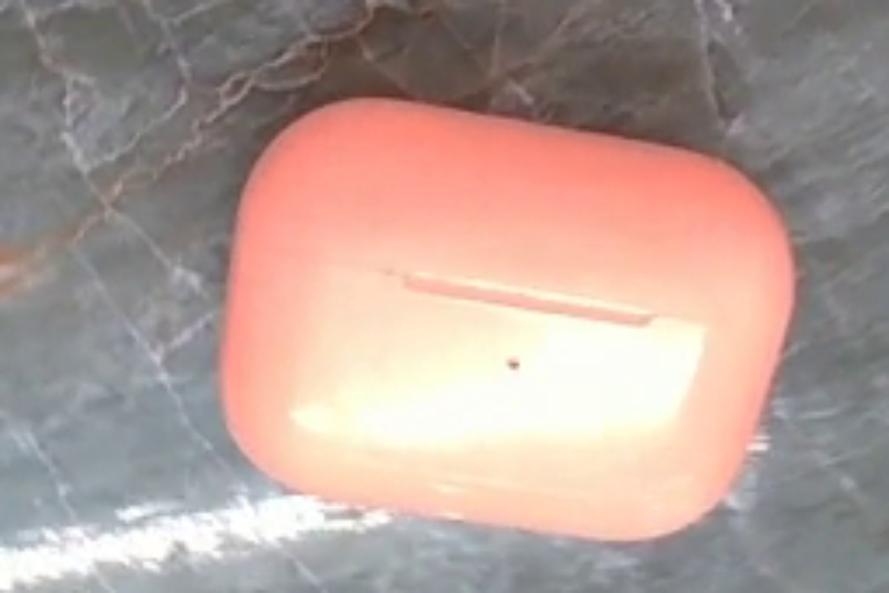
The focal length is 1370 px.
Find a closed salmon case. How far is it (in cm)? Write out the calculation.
Location: (507, 319)
Edge pixels: (229, 276), (771, 374)
Apparent size = √((771 - 229)² + (374 - 276)²) = 551 px
Physical size ≈ 5.7 cm
Depth = focal length · physical size / apparent size = 1370 · 5.7 / 551 = 14.2 cm
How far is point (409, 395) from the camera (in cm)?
14.1
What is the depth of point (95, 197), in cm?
15.5
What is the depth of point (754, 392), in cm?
14.3
